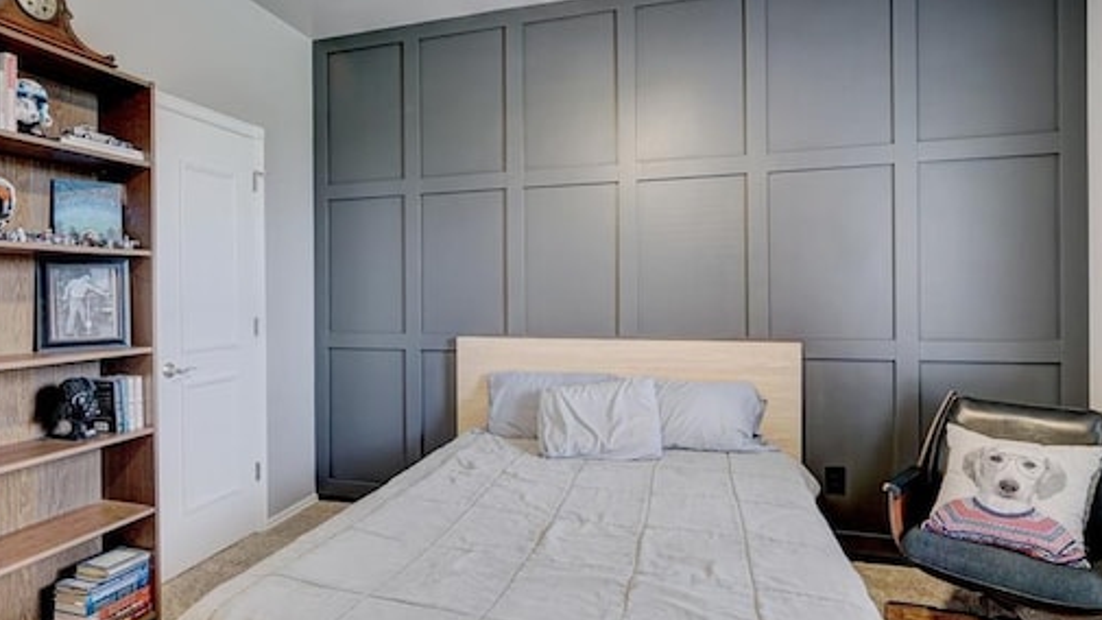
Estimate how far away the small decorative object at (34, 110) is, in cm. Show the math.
Opposite edges: (34, 79), (34, 135)
Actual span ≈ 17.4 cm
Span in the image = 135 - 79 = 56 px
Focal length ≈ 640 px
Distance = focal length · actual span / span in the image = 640 · 17.4 / 56 = 198.9 cm
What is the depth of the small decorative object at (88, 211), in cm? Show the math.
Opposite edges: (50, 210), (125, 210)
Actual span ≈ 26.9 cm
Span in the image = 125 - 50 = 75 px
Distance = focal length · actual span / span in the image = 640 · 26.9 / 75 = 229.5 cm
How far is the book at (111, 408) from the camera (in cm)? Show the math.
Opposite edges: (108, 376), (112, 433)
Actual span ≈ 20.1 cm
Span in the image = √((112 - 108)² + (433 - 376)²) = 57 px
Distance = focal length · actual span / span in the image = 640 · 20.1 / 57 = 225.7 cm
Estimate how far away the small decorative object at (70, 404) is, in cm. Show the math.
Opposite edges: (33, 408), (99, 408)
Actual span ≈ 22.9 cm
Span in the image = 99 - 33 = 66 px
Distance = focal length · actual span / span in the image = 640 · 22.9 / 66 = 222.1 cm
